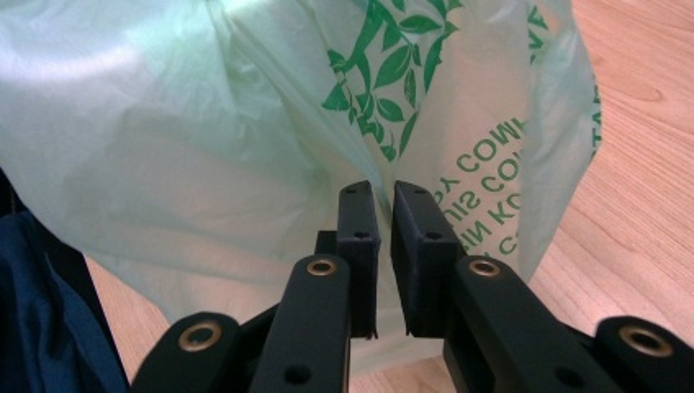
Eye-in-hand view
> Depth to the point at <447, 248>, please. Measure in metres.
0.074 metres.
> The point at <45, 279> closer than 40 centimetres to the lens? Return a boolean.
True
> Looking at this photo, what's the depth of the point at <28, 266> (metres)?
0.274 metres.
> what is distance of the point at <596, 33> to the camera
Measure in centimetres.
24.6 centimetres.
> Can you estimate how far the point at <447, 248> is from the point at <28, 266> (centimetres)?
33.7 centimetres.
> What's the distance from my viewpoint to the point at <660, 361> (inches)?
2.0 inches.
